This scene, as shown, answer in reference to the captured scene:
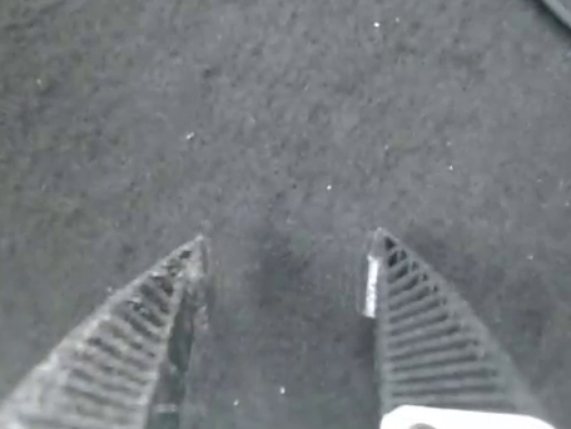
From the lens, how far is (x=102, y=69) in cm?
13.6

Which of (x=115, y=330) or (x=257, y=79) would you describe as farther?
(x=257, y=79)

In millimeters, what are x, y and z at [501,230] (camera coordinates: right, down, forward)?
(53, 4, 142)

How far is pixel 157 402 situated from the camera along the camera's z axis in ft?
0.296

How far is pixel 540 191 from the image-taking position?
0.466 feet

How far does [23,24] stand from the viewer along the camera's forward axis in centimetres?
13.4

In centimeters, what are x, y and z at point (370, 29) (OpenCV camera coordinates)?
(2.1, -4.5, 13.8)

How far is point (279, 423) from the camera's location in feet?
0.465

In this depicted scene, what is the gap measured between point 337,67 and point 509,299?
7.0cm

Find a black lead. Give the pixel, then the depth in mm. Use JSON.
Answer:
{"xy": [566, 15], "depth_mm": 139}

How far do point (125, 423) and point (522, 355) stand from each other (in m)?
0.101

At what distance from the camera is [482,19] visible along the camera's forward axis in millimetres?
139

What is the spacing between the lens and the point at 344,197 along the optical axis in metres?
0.140

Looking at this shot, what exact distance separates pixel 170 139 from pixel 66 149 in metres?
0.025

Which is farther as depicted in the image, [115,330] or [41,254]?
[41,254]

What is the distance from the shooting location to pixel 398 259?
4.75 inches

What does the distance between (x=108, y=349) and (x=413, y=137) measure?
0.086 m

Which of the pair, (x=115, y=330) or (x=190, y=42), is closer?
(x=115, y=330)
